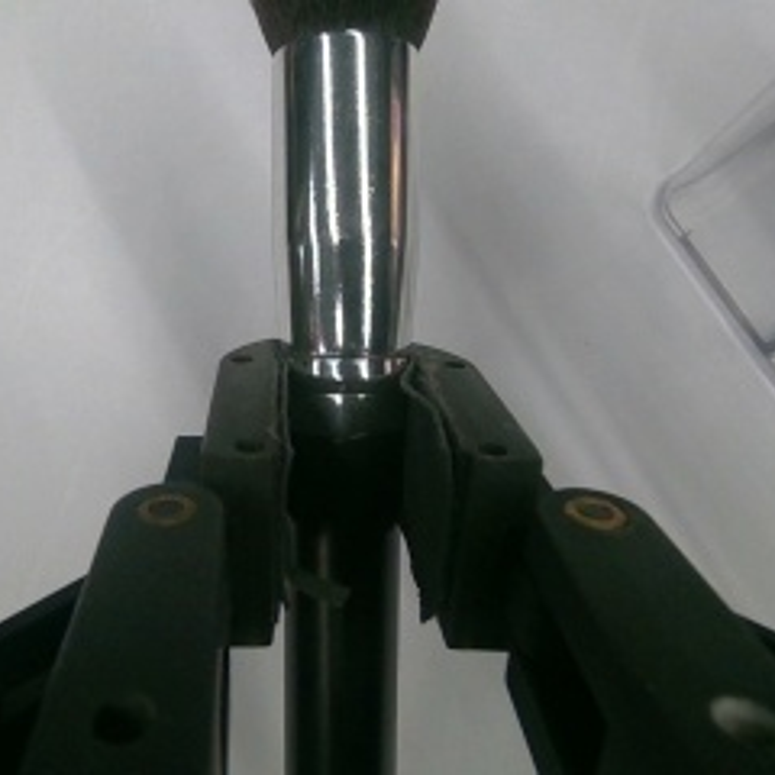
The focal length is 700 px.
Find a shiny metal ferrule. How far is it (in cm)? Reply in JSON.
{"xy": [340, 159], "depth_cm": 9.6}
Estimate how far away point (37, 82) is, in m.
0.173
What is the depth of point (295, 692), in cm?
9.7
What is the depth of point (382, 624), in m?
0.096
